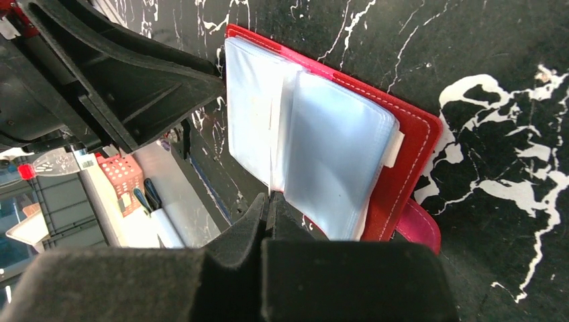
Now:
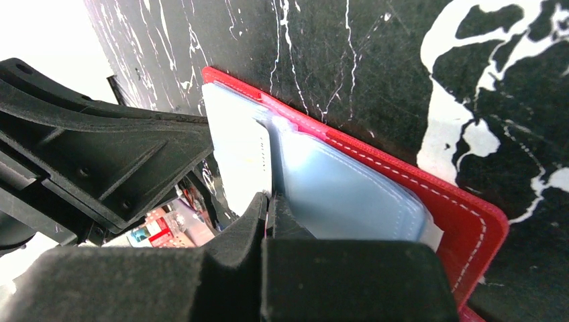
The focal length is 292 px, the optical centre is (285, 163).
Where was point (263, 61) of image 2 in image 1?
[314, 46]
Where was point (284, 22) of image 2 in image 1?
[349, 29]
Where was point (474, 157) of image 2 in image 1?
[446, 162]
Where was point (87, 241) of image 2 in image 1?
[111, 150]
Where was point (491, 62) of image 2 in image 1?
[476, 116]
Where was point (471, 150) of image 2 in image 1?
[446, 158]
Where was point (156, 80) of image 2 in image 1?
[166, 4]
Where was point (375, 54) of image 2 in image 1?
[410, 82]
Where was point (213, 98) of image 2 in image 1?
[252, 56]
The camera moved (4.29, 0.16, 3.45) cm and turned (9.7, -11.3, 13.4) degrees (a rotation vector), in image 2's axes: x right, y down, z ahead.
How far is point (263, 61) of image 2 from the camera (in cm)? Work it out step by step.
Match in image 1: (314, 46)
Lens distortion: small
With the camera's turn undone = (314, 46) rotated by (-9.7, 11.3, -13.4) degrees = (348, 87)
Shift in x = 348 - 263 = 85 px
Pixels from centre = 348 - 285 = 63 px
Depth = (focal length · move right - pixels from centre · move ahead) / shift = (292 · 4.29 - 63 · 3.45) / 85 = (1252.68 - 217.35) / 85 = 1035.33 / 85 = 12.2 cm
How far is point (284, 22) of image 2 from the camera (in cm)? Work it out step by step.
Match in image 1: (349, 29)
Lens distortion: small
With the camera's turn undone = (349, 29) rotated by (-9.7, 11.3, -13.4) degrees = (378, 62)
Shift in x = 378 - 284 = 94 px
Pixels from centre = 378 - 285 = 93 px
Depth = (focal length · move right - pixels from centre · move ahead) / shift = (292 · 4.29 - 93 · 3.45) / 94 = (1252.68 - 320.85) / 94 = 931.83 / 94 = 9.9 cm
